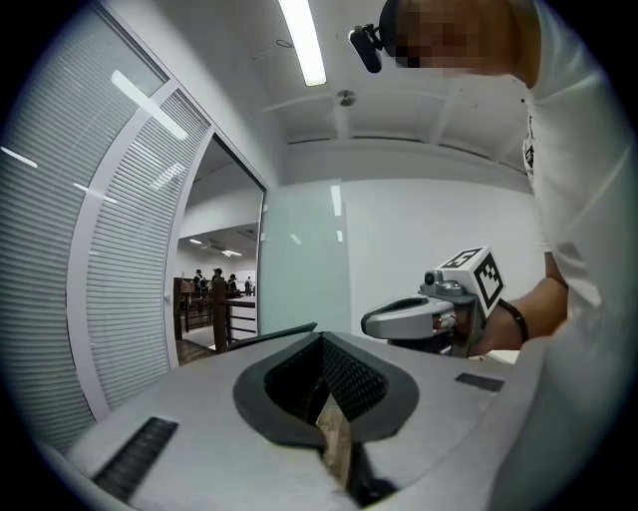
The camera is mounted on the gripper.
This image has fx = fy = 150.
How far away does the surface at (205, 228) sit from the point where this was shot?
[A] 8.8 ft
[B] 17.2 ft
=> [A] 8.8 ft
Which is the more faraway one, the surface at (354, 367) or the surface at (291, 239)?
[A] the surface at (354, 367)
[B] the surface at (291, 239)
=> [B] the surface at (291, 239)
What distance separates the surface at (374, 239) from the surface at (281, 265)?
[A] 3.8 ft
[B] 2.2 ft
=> [A] 3.8 ft
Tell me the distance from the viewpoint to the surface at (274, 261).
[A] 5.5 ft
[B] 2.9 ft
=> [A] 5.5 ft
